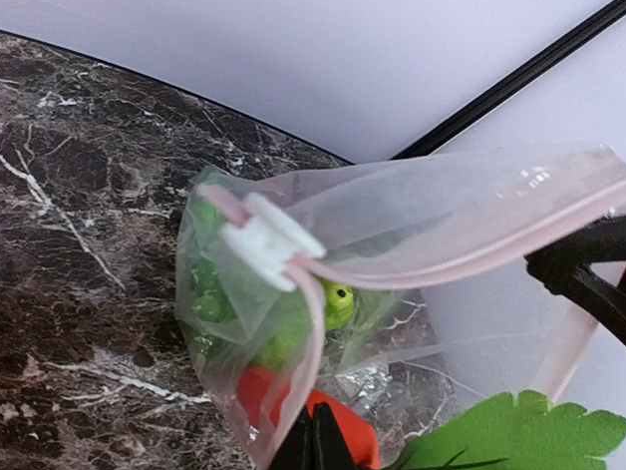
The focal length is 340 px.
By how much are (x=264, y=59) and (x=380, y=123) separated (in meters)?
0.28

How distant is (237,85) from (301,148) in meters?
0.15

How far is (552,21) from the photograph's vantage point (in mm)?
459

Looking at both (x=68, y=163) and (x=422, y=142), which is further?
(x=422, y=142)

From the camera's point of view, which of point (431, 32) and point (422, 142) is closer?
point (431, 32)

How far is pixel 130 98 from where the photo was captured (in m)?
0.33

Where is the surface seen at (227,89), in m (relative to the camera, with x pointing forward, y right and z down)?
(0.463, -0.125, -0.214)

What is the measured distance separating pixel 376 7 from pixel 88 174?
0.42 metres

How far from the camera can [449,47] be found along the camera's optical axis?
19.37 inches

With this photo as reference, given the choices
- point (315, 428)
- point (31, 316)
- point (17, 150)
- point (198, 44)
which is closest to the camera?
point (315, 428)

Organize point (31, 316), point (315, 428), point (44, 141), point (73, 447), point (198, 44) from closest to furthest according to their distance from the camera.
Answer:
point (315, 428), point (73, 447), point (31, 316), point (44, 141), point (198, 44)

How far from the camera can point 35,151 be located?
220mm

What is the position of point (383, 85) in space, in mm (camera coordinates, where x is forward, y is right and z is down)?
(541, 121, -255)

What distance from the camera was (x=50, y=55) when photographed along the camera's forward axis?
26.5 cm

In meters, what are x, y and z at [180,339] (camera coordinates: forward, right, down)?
(0.251, -0.105, 0.084)

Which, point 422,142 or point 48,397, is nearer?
point 48,397

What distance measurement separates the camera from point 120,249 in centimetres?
24.8

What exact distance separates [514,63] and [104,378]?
794mm

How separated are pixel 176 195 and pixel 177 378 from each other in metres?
0.18

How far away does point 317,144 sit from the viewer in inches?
24.96

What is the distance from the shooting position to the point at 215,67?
424mm

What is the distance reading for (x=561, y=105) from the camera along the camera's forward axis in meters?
0.52

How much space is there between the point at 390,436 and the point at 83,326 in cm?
35.6
